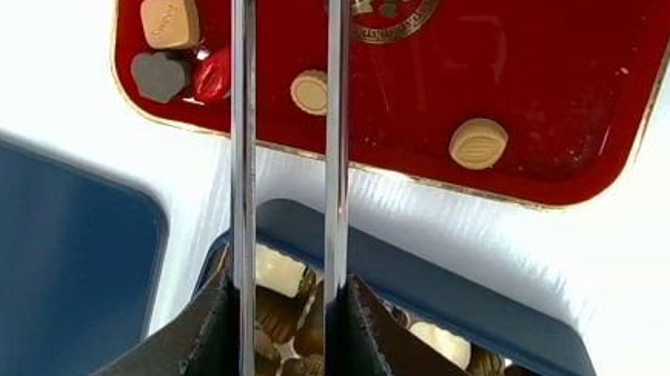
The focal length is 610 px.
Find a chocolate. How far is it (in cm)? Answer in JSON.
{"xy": [479, 141], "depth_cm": 26.1}
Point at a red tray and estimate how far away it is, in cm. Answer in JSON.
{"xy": [544, 30], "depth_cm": 25.6}
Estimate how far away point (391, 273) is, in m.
0.263
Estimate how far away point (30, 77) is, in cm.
32.4
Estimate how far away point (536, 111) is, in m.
0.266
